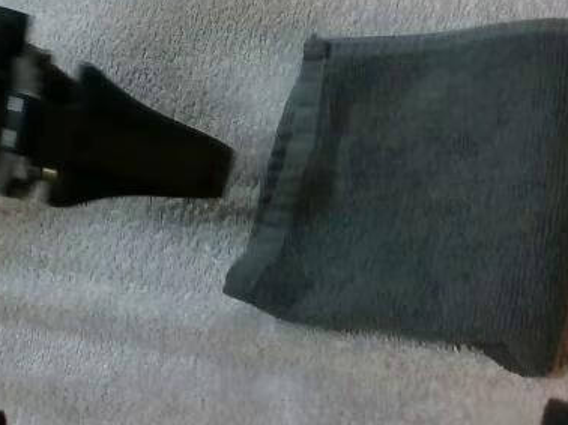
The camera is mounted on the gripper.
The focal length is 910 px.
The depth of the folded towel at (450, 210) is 43.3cm.
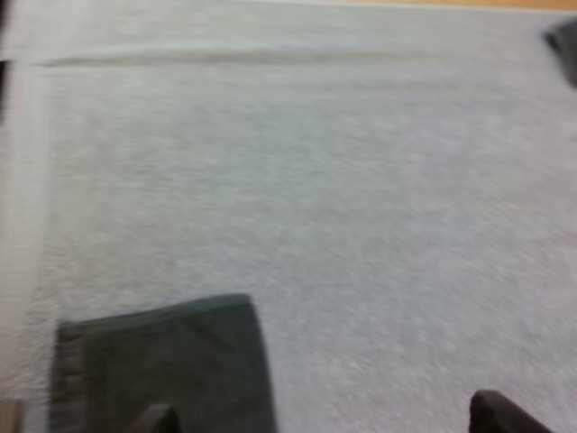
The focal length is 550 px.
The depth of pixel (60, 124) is 43.2cm.
